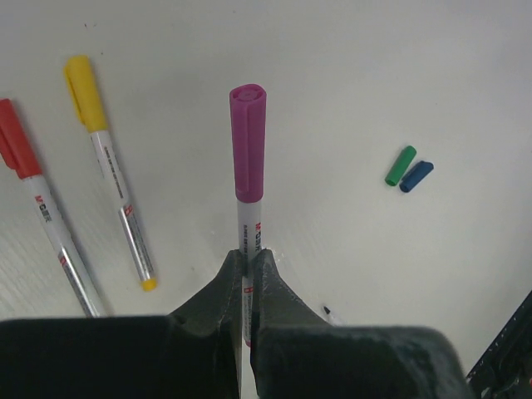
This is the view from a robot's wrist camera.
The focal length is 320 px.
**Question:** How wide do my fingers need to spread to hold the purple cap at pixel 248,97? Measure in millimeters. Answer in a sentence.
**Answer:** The purple cap at pixel 248,97 is approximately 10mm in width.

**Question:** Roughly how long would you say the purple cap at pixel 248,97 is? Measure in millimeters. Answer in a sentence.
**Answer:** Tip to tip, the purple cap at pixel 248,97 measures about 42mm.

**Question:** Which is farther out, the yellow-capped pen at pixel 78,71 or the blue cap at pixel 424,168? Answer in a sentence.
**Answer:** Ranking the yellow-capped pen at pixel 78,71 and the blue cap at pixel 424,168 by depth, the farther comes out as the blue cap.

